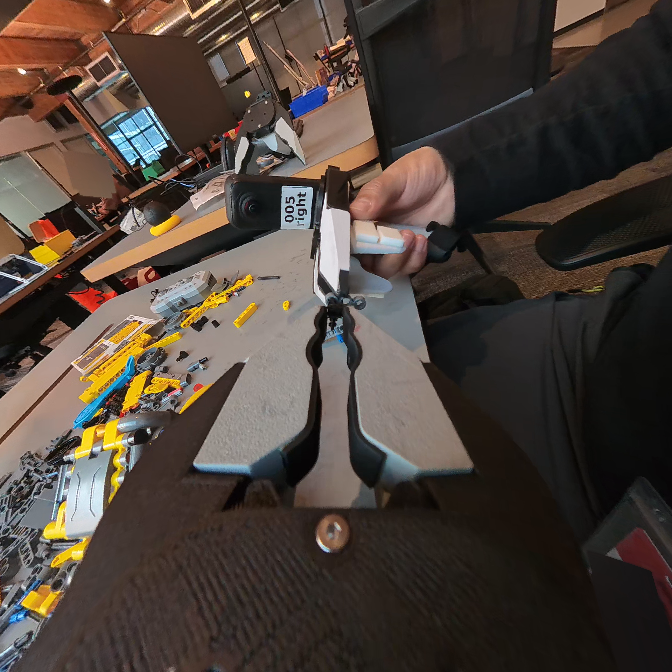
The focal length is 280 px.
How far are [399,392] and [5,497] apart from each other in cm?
40.2

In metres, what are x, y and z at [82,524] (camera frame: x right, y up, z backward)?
(-0.110, -0.082, -0.123)

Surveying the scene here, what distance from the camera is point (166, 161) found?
167.91 inches

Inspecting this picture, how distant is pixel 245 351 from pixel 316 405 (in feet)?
0.835

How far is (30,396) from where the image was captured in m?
0.472

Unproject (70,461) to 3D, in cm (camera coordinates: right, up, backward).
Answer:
(-13.7, -6.4, -14.5)

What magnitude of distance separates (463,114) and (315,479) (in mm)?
1070

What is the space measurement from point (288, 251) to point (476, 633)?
48.8 cm

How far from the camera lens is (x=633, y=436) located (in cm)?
17.2

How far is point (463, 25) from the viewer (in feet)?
2.271

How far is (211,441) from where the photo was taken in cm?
6.9

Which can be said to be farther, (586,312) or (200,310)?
(200,310)

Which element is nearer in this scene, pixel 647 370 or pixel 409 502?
pixel 409 502

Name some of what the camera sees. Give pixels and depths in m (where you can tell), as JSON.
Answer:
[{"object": "grey block", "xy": [185, 291], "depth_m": 0.441}, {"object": "grey table", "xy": [283, 261], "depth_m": 0.455}, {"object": "blue pin", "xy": [340, 338]}, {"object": "booklet", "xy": [105, 345], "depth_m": 0.506}, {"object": "grey connector", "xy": [358, 301]}]

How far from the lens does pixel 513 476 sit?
6.2 centimetres

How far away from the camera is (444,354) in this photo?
1.099 feet

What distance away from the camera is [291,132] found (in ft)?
1.685

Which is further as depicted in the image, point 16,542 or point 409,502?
point 16,542
